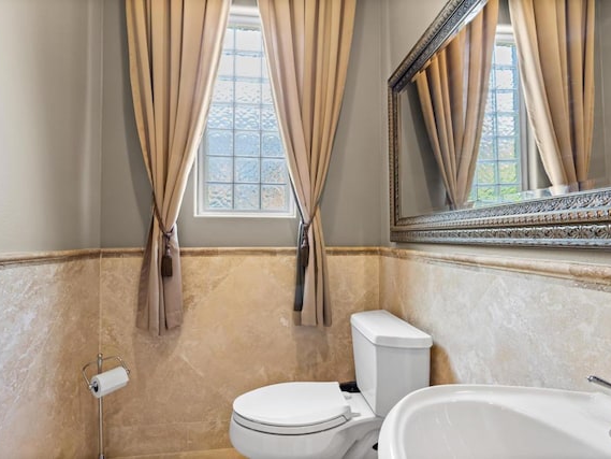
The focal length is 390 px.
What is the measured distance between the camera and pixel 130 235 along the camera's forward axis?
1920mm

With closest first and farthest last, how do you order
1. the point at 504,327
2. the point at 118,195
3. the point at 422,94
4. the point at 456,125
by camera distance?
the point at 504,327
the point at 456,125
the point at 422,94
the point at 118,195

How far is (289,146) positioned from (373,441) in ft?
4.56

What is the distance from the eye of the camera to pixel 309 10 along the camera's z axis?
6.54 ft

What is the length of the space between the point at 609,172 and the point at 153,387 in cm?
198

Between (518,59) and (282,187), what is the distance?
1.34m

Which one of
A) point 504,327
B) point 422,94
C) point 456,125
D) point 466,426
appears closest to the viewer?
point 466,426

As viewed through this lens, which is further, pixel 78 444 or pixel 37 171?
pixel 78 444

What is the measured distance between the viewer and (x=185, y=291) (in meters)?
1.93

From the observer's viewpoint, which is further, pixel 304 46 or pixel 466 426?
pixel 304 46

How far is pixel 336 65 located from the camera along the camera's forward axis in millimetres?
2028

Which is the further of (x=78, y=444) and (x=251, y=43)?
(x=251, y=43)

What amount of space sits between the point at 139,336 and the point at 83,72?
4.09 feet

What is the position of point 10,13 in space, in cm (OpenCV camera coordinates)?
(-92, -67, 122)

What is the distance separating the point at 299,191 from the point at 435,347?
98 cm

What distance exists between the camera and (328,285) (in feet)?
6.42

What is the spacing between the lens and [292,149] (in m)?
1.98

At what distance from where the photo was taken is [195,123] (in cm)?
191

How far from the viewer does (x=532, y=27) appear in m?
0.93

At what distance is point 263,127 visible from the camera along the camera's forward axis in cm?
210

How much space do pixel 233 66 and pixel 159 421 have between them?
1.86 meters

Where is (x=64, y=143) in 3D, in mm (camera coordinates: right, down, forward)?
(-967, -346, 1570)

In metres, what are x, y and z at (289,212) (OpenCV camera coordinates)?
(-0.09, -0.09, 2.09)
